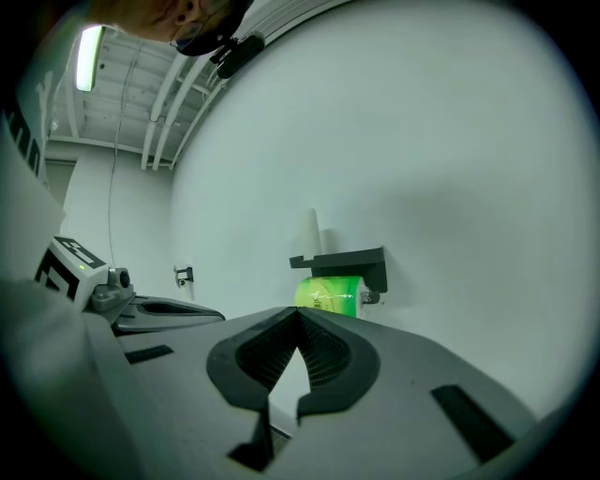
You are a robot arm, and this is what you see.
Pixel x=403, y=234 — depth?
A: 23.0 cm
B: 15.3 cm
A: 23.0 cm
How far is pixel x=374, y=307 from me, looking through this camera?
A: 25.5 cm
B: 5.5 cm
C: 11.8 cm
A: 25.5 cm
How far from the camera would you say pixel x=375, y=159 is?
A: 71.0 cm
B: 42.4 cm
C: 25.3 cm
C: 25.3 cm
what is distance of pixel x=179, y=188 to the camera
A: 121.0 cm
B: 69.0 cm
A: 121.0 cm
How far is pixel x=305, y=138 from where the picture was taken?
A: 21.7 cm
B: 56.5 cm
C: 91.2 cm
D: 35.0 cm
D: 35.0 cm
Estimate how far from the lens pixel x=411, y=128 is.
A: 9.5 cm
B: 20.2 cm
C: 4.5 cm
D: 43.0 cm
B: 20.2 cm
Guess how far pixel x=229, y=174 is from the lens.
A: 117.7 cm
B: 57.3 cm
B: 57.3 cm
